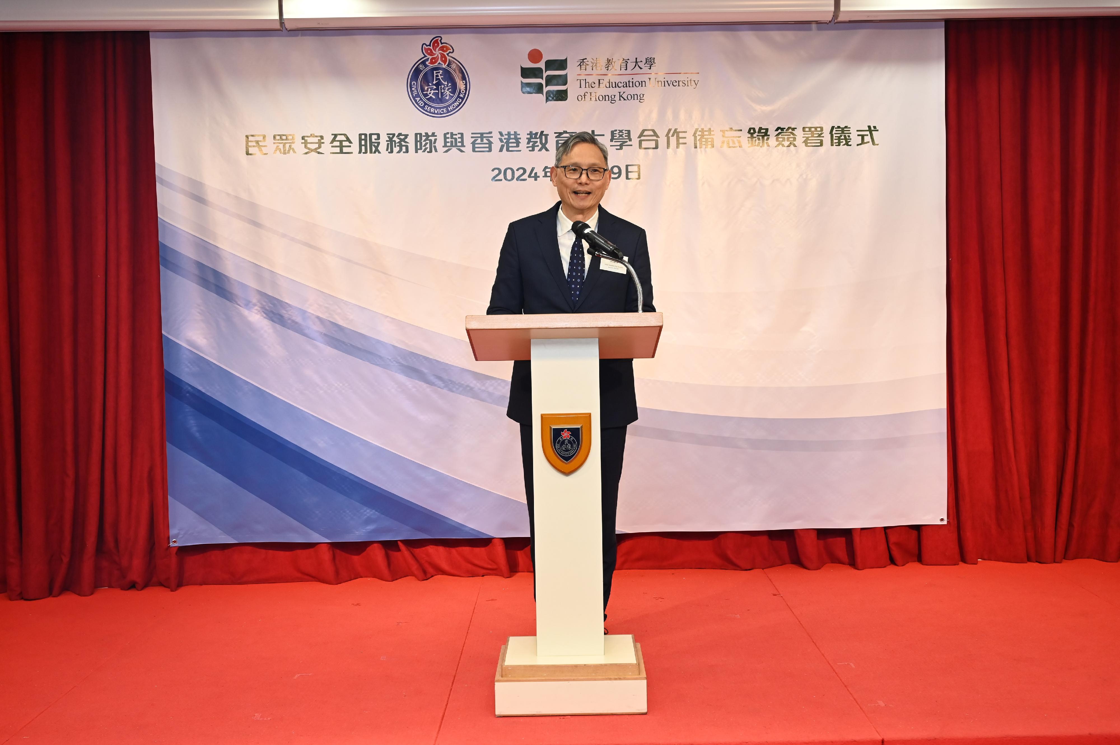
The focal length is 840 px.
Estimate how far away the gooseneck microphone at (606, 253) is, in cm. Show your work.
Edge pixels: (572, 222), (642, 305)
True size across the view ≈ 29.0 cm
Size in pixels = √((642 − 572)² + (305 − 222)²) = 109 px
Depth = focal length × true size / size in pixels = 840 × 29.0 / 109 = 223.5 cm
